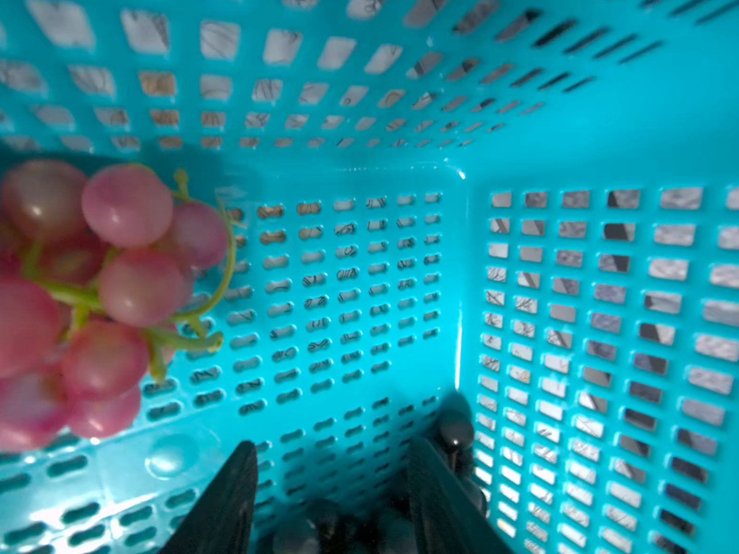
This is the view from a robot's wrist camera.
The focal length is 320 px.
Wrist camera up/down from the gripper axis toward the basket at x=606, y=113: up
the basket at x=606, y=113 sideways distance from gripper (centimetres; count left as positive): -8.5
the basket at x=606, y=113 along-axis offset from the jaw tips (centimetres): 4.5
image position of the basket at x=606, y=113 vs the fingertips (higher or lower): higher
